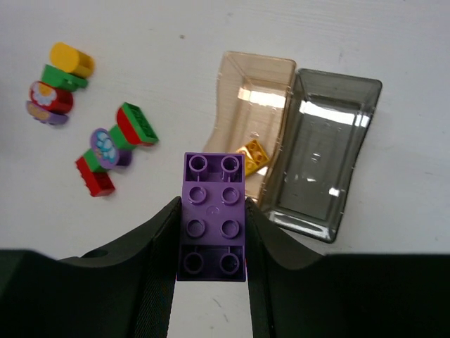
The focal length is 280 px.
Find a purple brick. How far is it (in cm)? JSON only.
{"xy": [213, 197], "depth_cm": 13.6}
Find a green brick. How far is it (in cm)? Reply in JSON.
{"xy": [116, 134], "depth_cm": 39.0}
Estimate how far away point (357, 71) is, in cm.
31.6
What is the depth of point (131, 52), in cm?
41.9
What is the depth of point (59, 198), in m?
0.468
